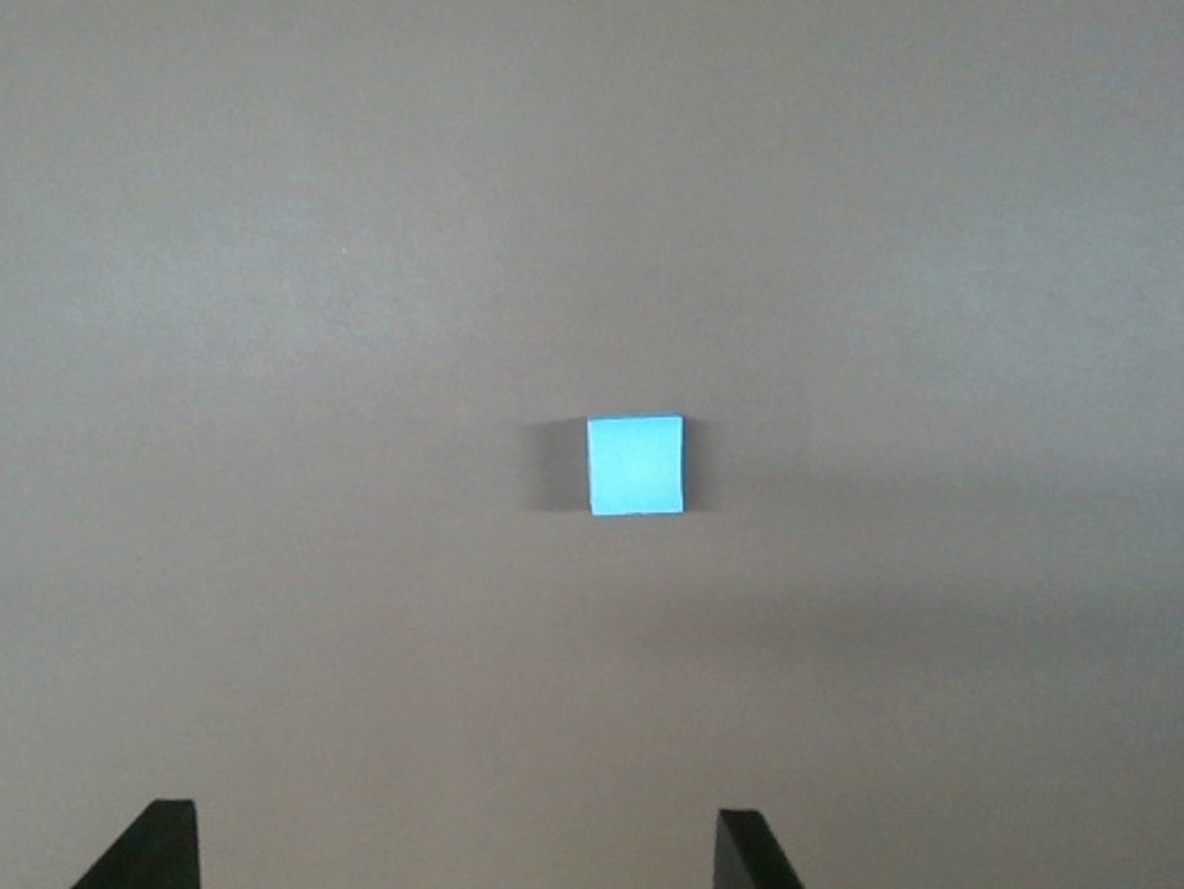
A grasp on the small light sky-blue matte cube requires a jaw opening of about 59 mm.
